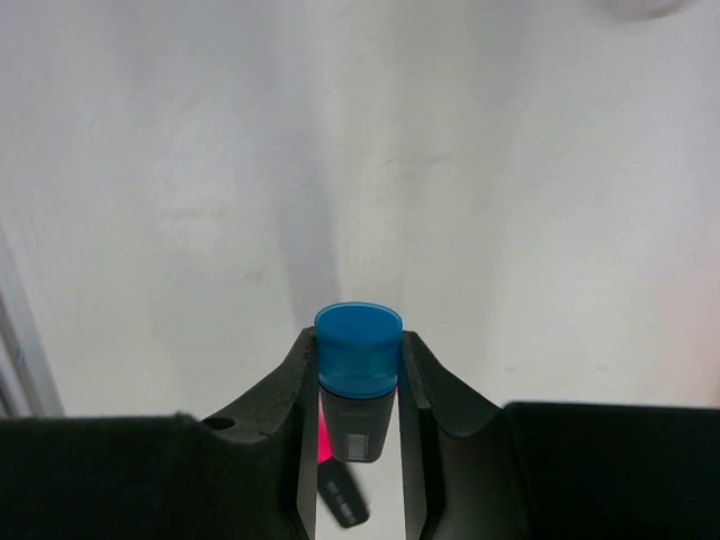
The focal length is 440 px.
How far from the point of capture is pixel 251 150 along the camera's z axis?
20.6 cm

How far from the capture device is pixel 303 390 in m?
0.094

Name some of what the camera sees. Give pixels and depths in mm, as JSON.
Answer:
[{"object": "blue-capped grey highlighter", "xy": [358, 338], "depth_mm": 140}]

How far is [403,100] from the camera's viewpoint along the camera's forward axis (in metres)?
0.207

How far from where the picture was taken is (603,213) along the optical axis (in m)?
0.246

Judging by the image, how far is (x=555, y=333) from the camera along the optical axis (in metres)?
0.275

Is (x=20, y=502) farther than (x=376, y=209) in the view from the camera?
No

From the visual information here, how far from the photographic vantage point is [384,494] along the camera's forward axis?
0.309 meters

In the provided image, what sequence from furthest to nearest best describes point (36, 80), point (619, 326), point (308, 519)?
point (619, 326), point (36, 80), point (308, 519)

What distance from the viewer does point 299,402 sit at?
87 millimetres

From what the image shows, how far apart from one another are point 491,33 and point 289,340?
0.185 m

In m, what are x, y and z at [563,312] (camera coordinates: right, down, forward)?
(0.121, 0.024, 0.269)

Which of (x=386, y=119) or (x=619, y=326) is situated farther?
(x=619, y=326)

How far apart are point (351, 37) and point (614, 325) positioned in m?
0.231

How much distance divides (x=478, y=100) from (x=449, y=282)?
0.316 feet

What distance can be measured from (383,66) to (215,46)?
0.241ft

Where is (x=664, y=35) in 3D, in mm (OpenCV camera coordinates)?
(145, -116, 213)

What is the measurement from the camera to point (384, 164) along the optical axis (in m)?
0.218
